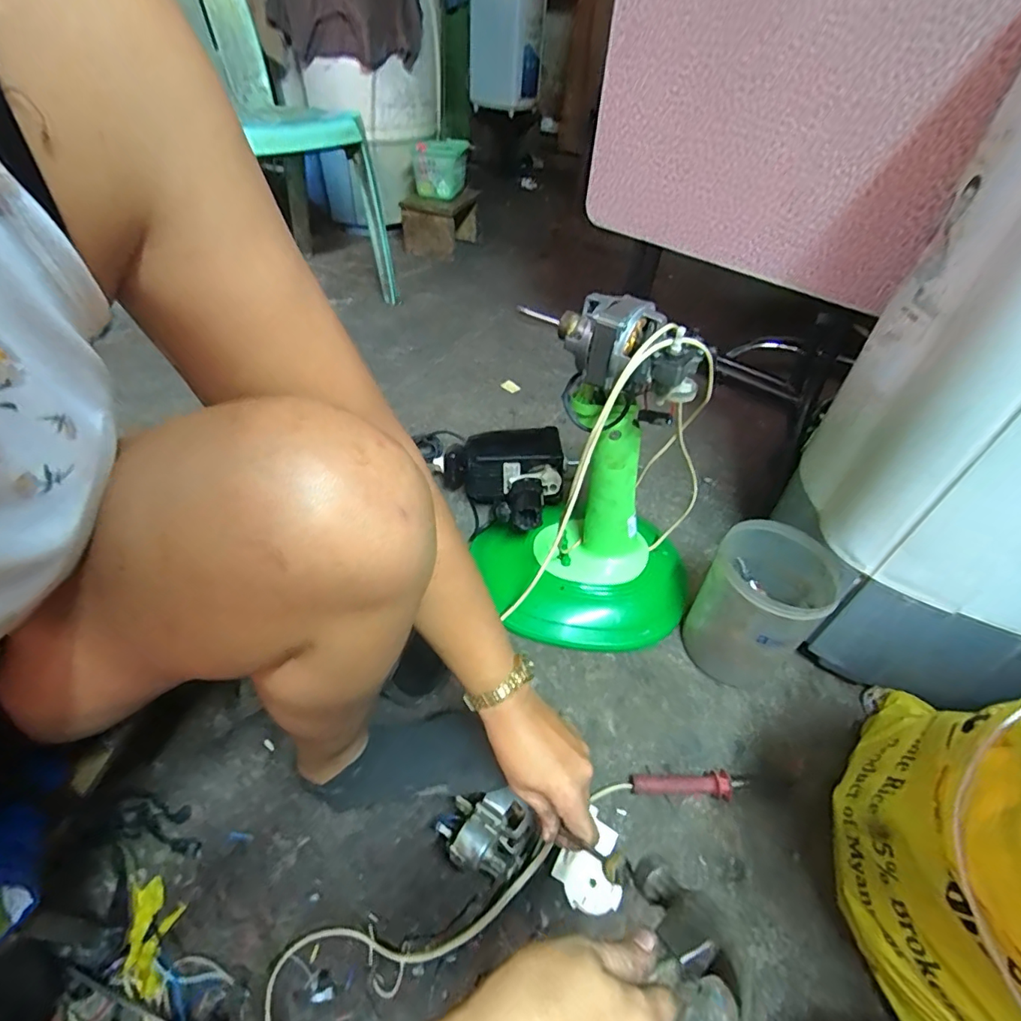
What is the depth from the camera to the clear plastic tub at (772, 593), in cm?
66.6
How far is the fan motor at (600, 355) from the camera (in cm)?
52.8
